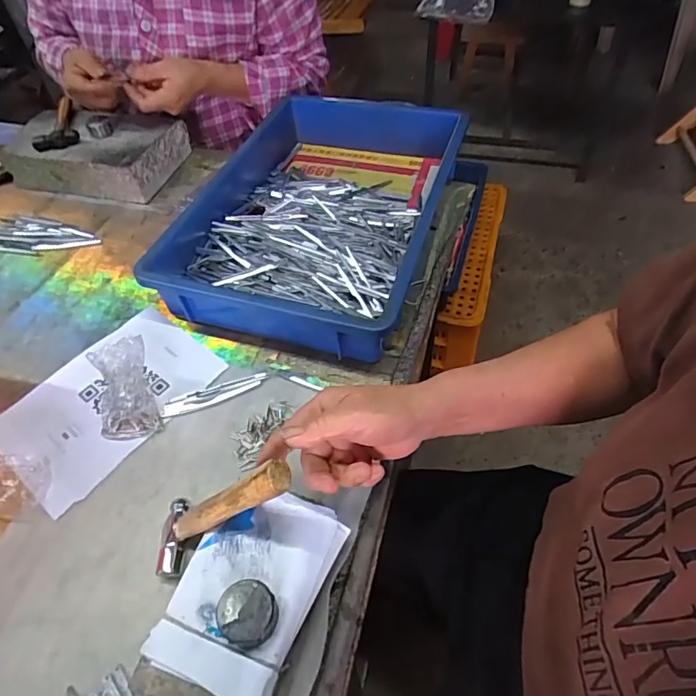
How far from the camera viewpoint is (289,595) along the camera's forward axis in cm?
35.5

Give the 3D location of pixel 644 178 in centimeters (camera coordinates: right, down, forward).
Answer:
(80.6, -46.0, 136.0)

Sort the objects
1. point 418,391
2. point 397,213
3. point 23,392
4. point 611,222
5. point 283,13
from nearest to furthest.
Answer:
point 418,391 → point 23,392 → point 397,213 → point 283,13 → point 611,222

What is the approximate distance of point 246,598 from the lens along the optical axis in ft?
1.10

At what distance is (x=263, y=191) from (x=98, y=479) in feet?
1.39

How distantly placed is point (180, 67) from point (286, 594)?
26.79 inches

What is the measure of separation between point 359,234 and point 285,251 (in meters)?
0.09

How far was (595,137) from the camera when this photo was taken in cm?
140.9

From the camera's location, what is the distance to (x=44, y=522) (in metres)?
0.43

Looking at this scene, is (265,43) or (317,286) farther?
(265,43)

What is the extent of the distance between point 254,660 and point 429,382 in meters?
0.22

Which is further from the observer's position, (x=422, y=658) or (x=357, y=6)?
(x=357, y=6)

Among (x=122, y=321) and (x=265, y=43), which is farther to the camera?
(x=265, y=43)

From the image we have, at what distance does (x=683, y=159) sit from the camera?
1354 millimetres

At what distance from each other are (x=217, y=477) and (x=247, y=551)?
0.10 metres

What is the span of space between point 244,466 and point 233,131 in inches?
25.72

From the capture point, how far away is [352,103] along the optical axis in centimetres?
70.3

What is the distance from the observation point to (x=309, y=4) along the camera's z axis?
29.21 inches

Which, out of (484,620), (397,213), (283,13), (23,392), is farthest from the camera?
(283,13)

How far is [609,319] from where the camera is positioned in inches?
15.01

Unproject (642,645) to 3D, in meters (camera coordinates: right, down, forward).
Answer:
(0.142, 0.143, 0.240)

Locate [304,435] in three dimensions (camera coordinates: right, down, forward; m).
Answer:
(-0.030, 0.061, 0.345)

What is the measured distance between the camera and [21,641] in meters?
0.38
